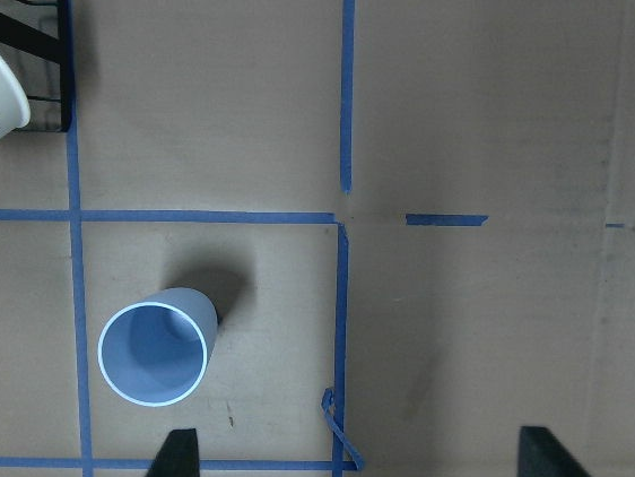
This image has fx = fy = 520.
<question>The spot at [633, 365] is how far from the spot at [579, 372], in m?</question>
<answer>0.052</answer>
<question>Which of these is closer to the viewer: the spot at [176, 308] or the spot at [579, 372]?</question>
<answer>spot at [176, 308]</answer>
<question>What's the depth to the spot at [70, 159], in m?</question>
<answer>0.462</answer>
